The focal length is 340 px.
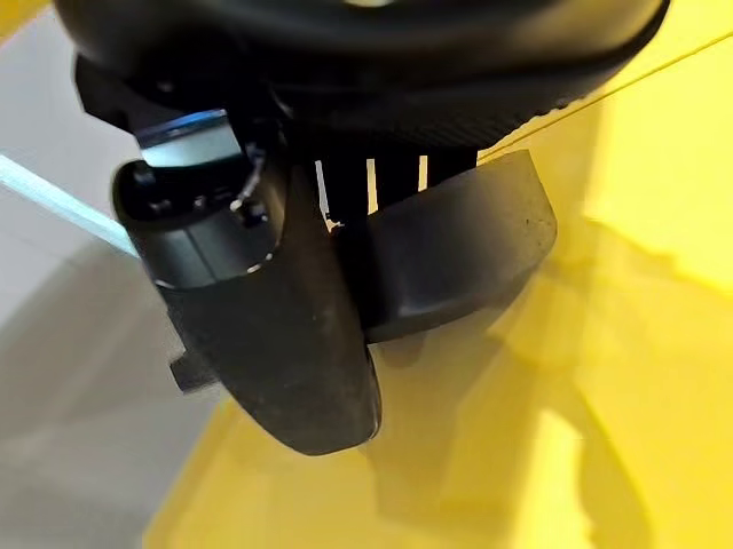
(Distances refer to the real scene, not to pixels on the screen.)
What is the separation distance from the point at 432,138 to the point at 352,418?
6.1cm

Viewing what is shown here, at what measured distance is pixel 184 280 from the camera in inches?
1.98

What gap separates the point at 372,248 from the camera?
0.302 ft

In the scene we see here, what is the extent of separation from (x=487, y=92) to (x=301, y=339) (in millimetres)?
48

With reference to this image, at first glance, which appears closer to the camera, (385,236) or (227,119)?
(227,119)

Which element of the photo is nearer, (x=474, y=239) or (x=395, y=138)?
(x=395, y=138)

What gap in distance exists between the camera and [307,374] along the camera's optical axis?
6.6 cm

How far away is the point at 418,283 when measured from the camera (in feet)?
0.296

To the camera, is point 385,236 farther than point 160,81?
Yes

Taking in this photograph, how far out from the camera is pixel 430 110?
0.050 metres

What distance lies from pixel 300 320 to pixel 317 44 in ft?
0.130

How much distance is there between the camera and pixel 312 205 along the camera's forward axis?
0.062 meters

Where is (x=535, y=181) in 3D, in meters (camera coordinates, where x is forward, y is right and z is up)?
(0.107, 0.053, 0.032)

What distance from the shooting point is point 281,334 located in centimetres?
5.8

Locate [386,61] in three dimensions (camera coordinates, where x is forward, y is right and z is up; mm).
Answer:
(43, 3, 28)

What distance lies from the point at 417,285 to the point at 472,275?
1.5 cm

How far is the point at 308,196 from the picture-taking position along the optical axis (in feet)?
0.202

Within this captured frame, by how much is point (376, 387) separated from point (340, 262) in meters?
0.035

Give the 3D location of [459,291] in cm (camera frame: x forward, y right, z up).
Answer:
(9.2, 2.5, -0.2)

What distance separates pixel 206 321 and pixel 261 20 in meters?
0.041

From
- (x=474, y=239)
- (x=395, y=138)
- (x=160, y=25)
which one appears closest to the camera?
(x=160, y=25)

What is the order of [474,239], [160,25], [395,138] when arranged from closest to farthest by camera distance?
1. [160,25]
2. [395,138]
3. [474,239]

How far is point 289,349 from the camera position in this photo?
0.200 feet
